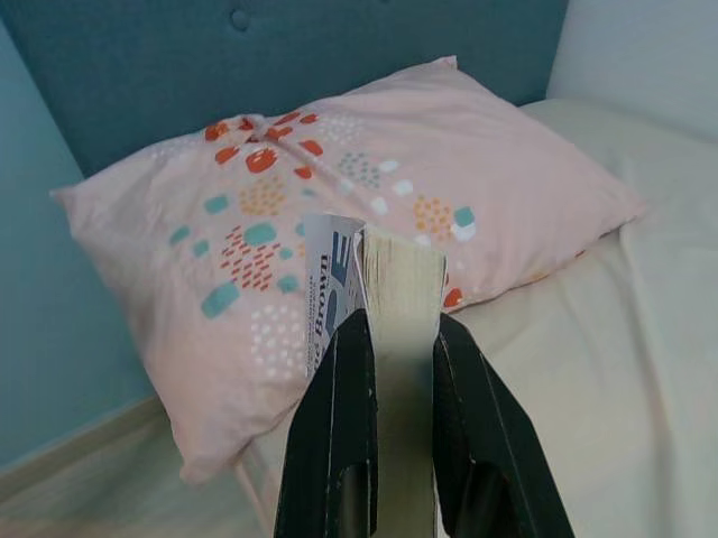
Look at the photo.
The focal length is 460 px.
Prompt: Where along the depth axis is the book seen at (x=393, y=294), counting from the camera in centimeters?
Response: 9.2

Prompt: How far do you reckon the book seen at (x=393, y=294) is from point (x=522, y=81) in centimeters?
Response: 96.2

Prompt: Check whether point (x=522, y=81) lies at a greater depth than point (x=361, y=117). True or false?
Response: True

